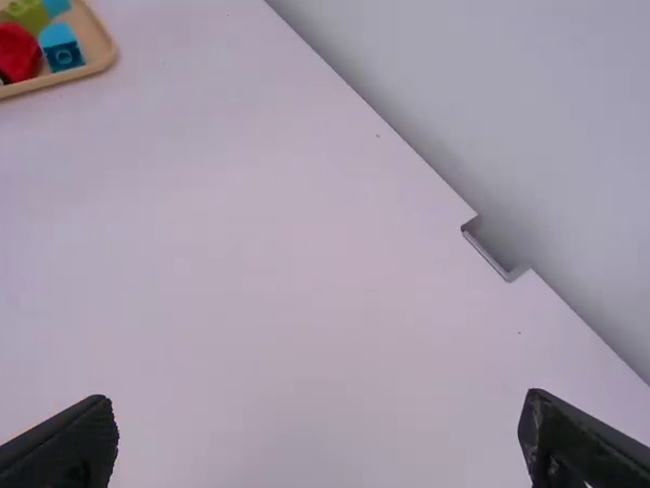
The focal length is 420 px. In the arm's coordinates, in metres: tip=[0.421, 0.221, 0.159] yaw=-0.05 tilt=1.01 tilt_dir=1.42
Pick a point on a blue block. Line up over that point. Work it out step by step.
Blue block: pixel (59, 45)
Where the gripper would land: (270, 481)
Gap right in the picture ≈ -0.211 m
Gap up in the picture ≈ 0.347 m
Picture right, in the arm's axes = (cos(yaw), sin(yaw)) = (cos(-0.05), sin(-0.05)) = (0.999, -0.050)
Picture up, in the arm's axes = (-sin(yaw), cos(yaw)) = (0.050, 0.999)
Move = gap right × picture right + gap up × picture up = -0.211 × (0.999, -0.050) + 0.347 × (0.050, 0.999) = (-0.193, 0.357) m
New position = tip + move = (0.421, 0.221) + (-0.193, 0.357) = (0.228, 0.578) m
Length of the move = √((-0.193)² + 0.357²) = 0.406 m
Lined up already (within 0.02 m)? 0.406 ≥ 0.02, so no
